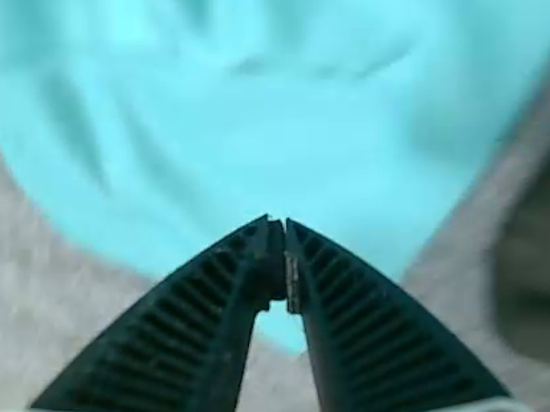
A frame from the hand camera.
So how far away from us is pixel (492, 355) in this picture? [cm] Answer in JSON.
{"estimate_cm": 21.1}
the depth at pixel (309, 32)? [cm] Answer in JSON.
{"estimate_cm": 15.3}
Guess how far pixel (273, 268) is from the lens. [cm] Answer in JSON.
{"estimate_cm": 12.3}
